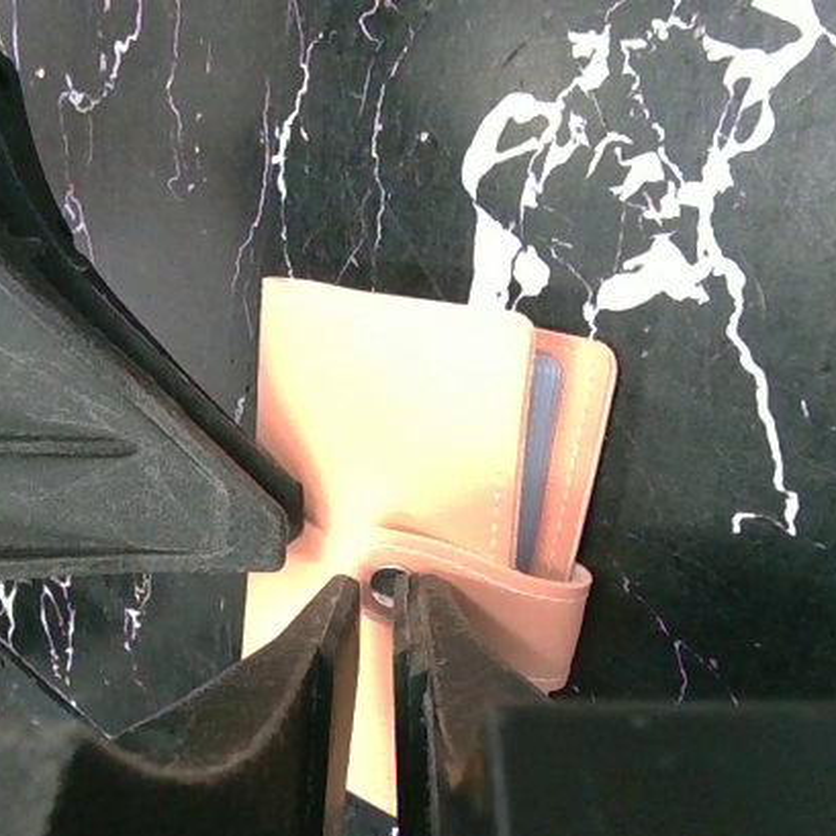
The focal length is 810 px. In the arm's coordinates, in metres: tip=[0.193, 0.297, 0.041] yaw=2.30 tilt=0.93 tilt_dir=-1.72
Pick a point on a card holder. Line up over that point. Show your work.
Card holder: pixel (393, 399)
Going straight down, the gripper lands at: (408, 577)
Error right in the picture ≈ -0.005 m
Error up in the picture ≈ 0.034 m
Picture right, in the arm's axes = (cos(yaw), sin(yaw)) = (cos(2.30), sin(2.30)) = (-0.666, 0.746)
Picture up, in the arm's axes = (-sin(yaw), cos(yaw)) = (-0.746, -0.666)
Move = error right · picture right + error up · picture up = -0.005 · (-0.666, 0.746) + 0.034 · (-0.746, -0.666) = (-0.022, -0.026) m
Goal = tip + move = (0.193, 0.297) + (-0.022, -0.026) = (0.171, 0.271) m
Length of the move = √((-0.022)² + (-0.026)²) = 0.034 m
Lined up to begin with (within 0.02 m)? 0.034 ≥ 0.02, so no
